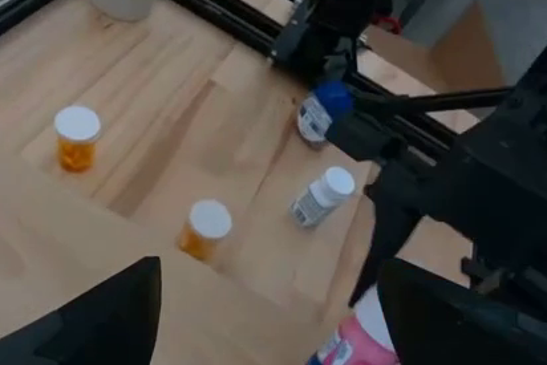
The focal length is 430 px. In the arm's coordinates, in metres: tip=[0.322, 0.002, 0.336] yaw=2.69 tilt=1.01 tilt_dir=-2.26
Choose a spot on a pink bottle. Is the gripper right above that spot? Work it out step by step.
Pink bottle: at (356, 357)
Spot straight below the gripper: below the picture
Offset right in the picture ≈ 0.109 m
Offset up in the picture ≈ 0.024 m
Picture right, in the arm's axes = (cos(yaw), sin(yaw)) = (cos(2.69), sin(2.69)) = (-0.900, 0.436)
Picture up, in the arm's axes = (-sin(yaw), cos(yaw)) = (-0.436, -0.900)
Move = offset right * picture right + offset up * picture up = 0.109 * (-0.900, 0.436) + 0.024 * (-0.436, -0.900) = (-0.109, 0.026) m
Goal = tip + move = (0.322, 0.002) + (-0.109, 0.026) = (0.213, 0.028) m
Length of the move = sqrt((-0.109)^2 + 0.026^2) = 0.112 m
Lined up (within 0.02 m)? 0.112 >= 0.02, so no
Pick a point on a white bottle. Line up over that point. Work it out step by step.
White bottle: at (329, 189)
Spot straight below the gripper: below the picture
Offset right in the picture ≈ 0.198 m
Offset up in the picture ≈ 0.259 m
Picture right, in the arm's axes = (cos(yaw), sin(yaw)) = (cos(2.69), sin(2.69)) = (-0.900, 0.436)
Picture up, in the arm's axes = (-sin(yaw), cos(yaw)) = (-0.436, -0.900)
Move = offset right * picture right + offset up * picture up = 0.198 * (-0.900, 0.436) + 0.259 * (-0.436, -0.900) = (-0.291, -0.147) m
Goal = tip + move = (0.322, 0.002) + (-0.291, -0.147) = (0.031, -0.145) m
Length of the move = sqrt((-0.291)^2 + (-0.147)^2) = 0.326 m
Lined up already (within 0.02 m)? 0.326 >= 0.02, so no
